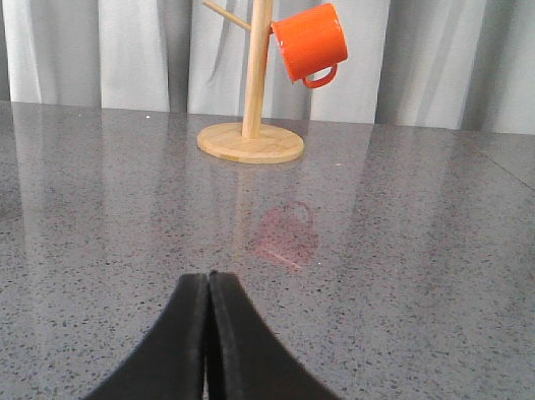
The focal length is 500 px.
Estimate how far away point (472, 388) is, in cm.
26.2
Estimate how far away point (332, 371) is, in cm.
26.9
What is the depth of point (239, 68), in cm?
72.5
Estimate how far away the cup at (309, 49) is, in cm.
53.9
